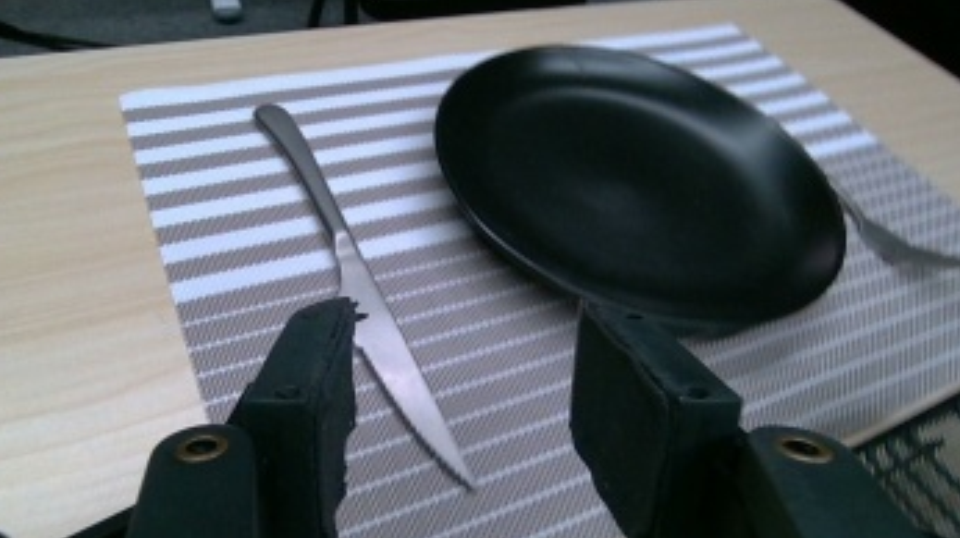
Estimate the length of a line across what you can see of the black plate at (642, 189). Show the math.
True span ~ 20.6 cm
Edges: (436, 117), (841, 253)
Apparent span = sqrt((841 - 436)**2 + (253 - 117)**2) = 427 px
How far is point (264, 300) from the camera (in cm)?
25.8
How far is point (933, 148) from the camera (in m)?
0.401
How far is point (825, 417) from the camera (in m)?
0.260
